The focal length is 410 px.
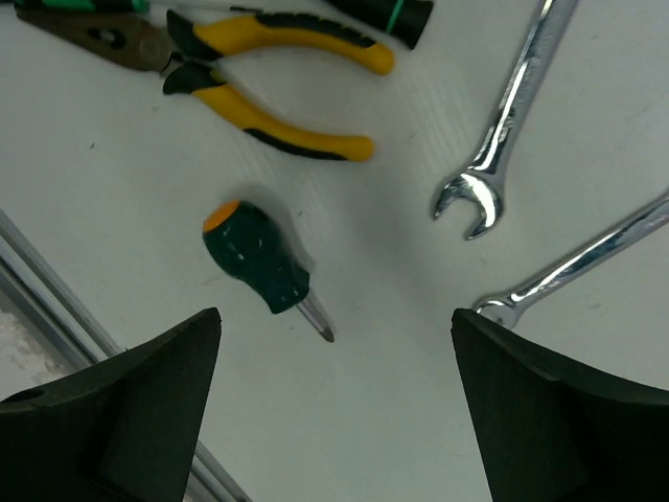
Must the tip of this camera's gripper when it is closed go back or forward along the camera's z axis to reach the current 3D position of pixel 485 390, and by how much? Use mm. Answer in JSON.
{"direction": "back", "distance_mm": 34}

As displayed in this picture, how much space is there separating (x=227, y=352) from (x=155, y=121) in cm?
13.6

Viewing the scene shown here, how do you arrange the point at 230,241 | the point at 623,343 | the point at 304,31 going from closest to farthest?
the point at 304,31
the point at 230,241
the point at 623,343

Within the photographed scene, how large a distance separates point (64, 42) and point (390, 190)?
0.162 m

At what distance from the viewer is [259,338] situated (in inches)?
9.64

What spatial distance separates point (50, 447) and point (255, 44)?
159mm

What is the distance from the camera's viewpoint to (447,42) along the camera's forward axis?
0.177 meters

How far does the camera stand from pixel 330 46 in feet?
0.552

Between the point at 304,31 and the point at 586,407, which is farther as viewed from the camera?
the point at 304,31

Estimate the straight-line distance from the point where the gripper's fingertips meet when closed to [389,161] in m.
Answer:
0.089

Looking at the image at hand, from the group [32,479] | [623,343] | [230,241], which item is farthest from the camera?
[623,343]

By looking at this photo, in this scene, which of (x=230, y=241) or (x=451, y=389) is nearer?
(x=230, y=241)

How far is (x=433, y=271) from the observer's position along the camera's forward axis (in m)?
0.223

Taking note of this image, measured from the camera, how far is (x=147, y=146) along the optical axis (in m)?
0.199

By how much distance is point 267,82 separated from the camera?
0.186 meters

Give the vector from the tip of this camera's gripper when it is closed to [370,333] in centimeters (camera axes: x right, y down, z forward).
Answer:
(2.0, 2.3, 9.2)

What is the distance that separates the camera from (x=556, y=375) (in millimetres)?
83

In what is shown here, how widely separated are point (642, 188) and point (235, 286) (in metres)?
0.216

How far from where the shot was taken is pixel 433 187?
204 mm

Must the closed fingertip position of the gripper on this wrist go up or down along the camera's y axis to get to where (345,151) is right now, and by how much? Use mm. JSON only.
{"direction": "up", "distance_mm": 70}

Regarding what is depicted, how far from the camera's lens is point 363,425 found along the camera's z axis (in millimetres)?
272

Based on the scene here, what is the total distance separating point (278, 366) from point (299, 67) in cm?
16.9

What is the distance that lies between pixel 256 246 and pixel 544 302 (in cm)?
16.1

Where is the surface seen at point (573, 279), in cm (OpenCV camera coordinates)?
(12.8, 1.4, 22.3)

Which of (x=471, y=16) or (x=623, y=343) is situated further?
(x=623, y=343)

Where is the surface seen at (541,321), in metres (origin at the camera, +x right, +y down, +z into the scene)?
(0.116, 0.039, 0.235)

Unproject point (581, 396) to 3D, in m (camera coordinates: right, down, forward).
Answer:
(0.041, 0.024, 0.069)
